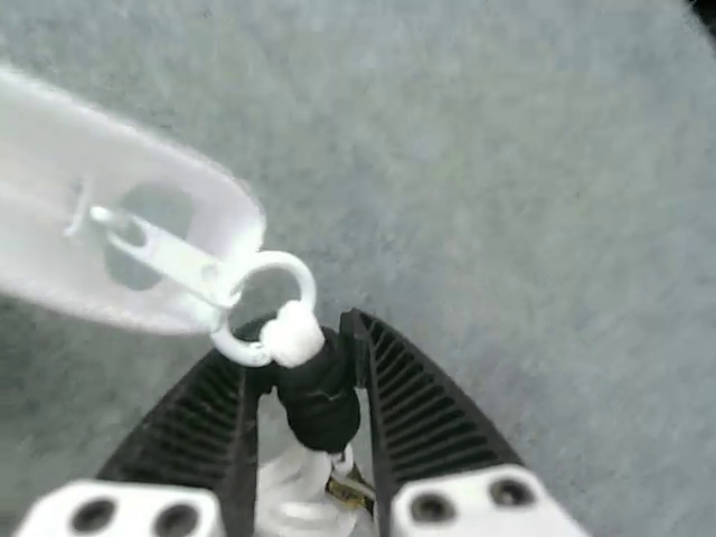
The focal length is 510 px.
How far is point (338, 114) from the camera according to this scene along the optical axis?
0.939 ft

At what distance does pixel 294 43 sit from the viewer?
283mm

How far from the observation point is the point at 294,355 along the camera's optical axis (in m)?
0.114

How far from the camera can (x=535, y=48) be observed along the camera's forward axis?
33.0cm

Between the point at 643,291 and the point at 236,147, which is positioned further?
the point at 643,291

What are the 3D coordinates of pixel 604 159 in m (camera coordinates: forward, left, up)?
(0.338, -0.168, 0.069)

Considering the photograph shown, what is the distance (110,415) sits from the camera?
0.240 metres

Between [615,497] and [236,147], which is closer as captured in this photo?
[236,147]

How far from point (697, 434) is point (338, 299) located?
0.265 metres

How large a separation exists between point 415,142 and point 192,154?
0.412ft

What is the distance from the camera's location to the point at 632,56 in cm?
35.3

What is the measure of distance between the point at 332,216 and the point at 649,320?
22.4 cm

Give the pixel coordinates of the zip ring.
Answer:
[264, 308]

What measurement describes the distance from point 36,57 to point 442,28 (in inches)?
8.73

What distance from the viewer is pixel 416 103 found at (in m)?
0.302

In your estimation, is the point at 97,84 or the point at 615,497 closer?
the point at 97,84

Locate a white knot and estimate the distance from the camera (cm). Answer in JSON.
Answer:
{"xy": [293, 329], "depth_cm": 11.6}

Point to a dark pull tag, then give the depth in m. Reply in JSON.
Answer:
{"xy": [321, 396], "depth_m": 0.112}

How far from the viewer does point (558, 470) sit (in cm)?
30.8

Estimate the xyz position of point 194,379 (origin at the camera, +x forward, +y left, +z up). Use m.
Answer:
(0.105, 0.032, -0.024)
